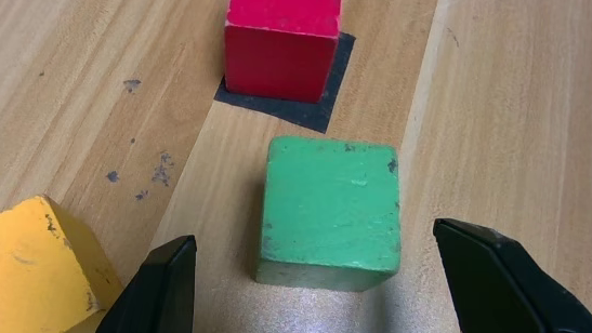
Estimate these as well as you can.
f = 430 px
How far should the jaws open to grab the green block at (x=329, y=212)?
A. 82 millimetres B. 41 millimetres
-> B.
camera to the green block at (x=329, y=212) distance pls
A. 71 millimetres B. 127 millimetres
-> B.
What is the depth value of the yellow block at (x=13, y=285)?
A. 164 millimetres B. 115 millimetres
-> B.
